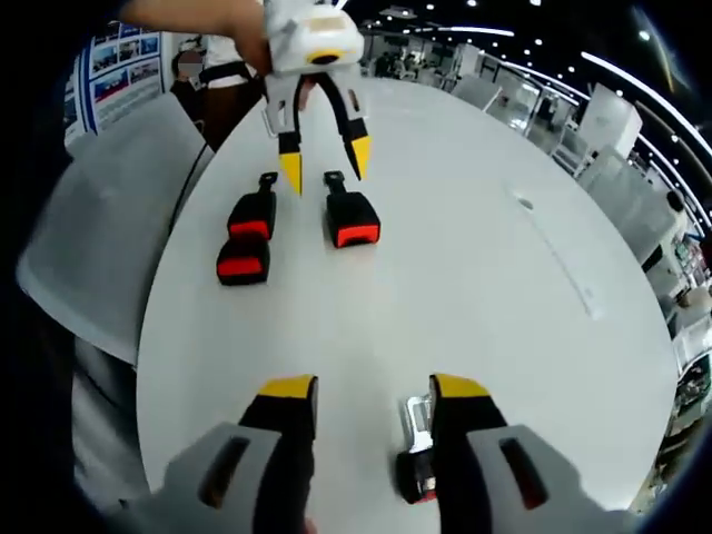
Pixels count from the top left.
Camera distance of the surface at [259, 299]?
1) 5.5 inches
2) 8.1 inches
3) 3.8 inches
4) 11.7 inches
2)
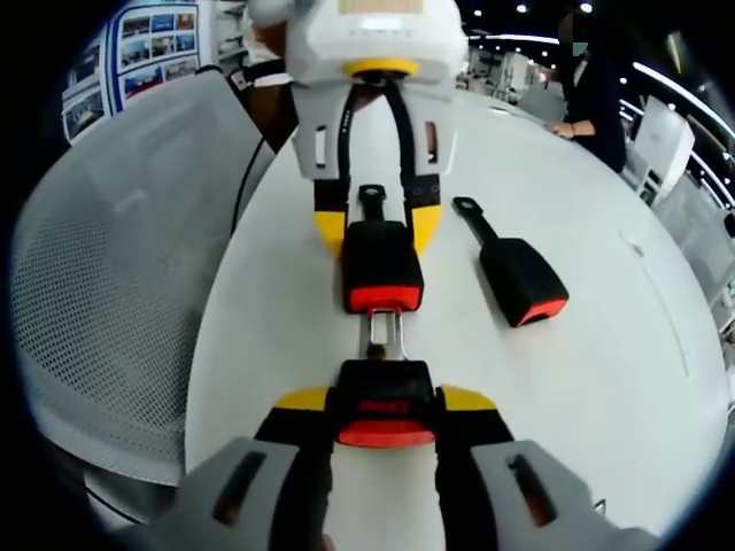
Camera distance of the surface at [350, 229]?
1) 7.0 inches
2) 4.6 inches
1)
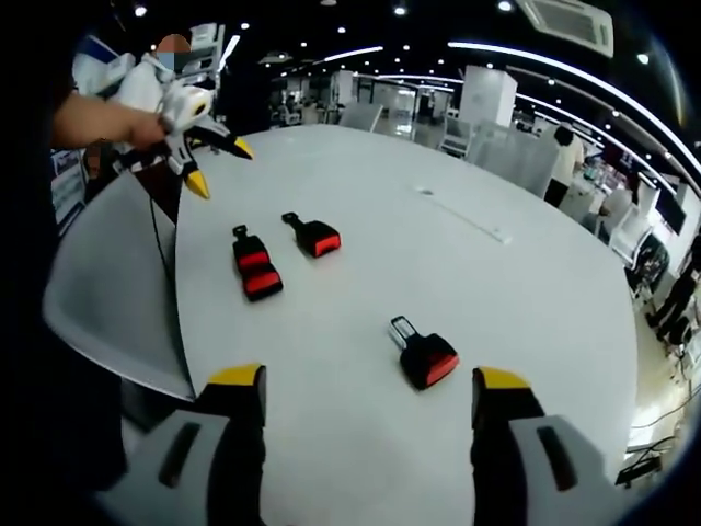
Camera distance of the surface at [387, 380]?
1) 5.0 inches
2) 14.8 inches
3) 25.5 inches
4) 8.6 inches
4)
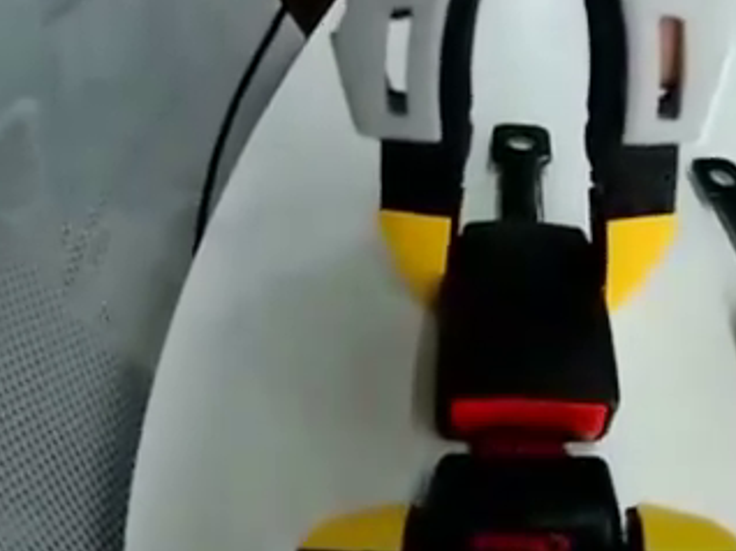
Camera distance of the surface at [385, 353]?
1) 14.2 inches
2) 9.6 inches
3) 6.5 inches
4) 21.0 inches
3)
